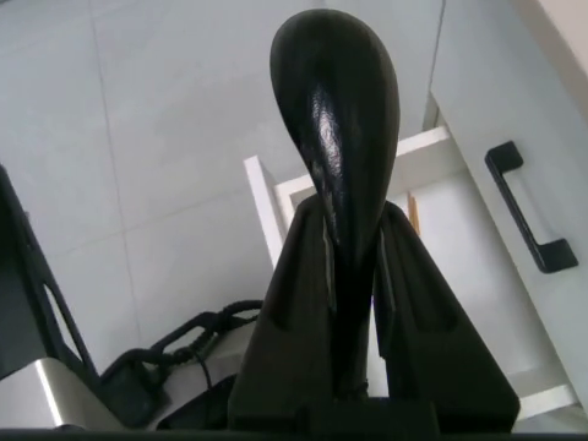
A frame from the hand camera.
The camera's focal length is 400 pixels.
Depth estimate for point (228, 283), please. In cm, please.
104.2

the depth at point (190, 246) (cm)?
109.6

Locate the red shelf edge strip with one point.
Not in this picture

